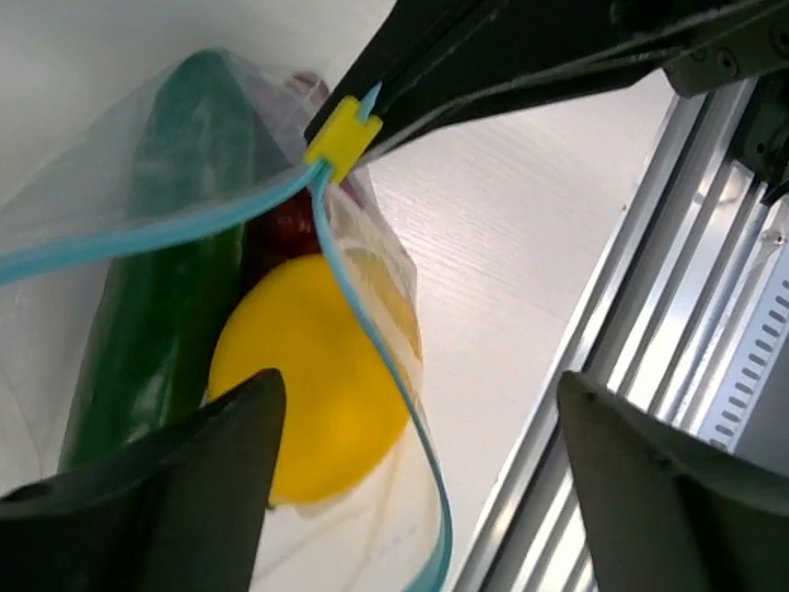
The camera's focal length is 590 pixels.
**Approach-axis distance from fingertips to the dark green cucumber-like vegetable, please. [meters] Number only.**
0.044

**distance left right from fingers to the dark green cucumber-like vegetable? [meters]**
left 0.085

